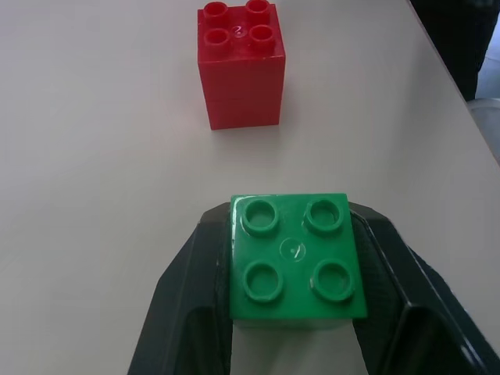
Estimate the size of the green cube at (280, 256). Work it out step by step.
Actual size ~ 3.0 cm
Endpoints: (231, 257), (357, 256)
Size in the image = sqrt((357 - 231)**2 + (257 - 256)**2) = 126 px
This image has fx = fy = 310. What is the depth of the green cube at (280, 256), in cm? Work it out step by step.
Depth = focal length * actual size / size in the image = 310 * 3.0 / 126 = 7.4 cm
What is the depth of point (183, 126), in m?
0.142
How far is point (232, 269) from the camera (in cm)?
7.3
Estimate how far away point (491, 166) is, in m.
0.126
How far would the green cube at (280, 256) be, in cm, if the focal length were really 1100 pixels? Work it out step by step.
Depth = focal length * actual size / size in the image = 1100 * 3.0 / 126 = 26.2 cm
